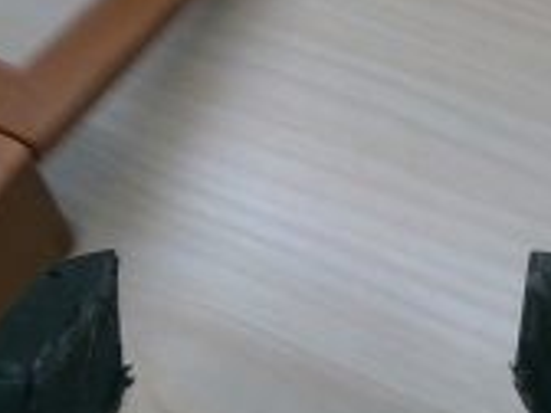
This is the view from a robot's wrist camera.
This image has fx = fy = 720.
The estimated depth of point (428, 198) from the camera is 22.0 centimeters.
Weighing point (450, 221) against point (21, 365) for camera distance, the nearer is point (21, 365).
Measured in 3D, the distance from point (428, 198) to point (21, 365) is 17.0 centimeters.
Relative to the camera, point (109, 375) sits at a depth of 8.7 centimeters.
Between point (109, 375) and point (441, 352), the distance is 12.9 centimeters.
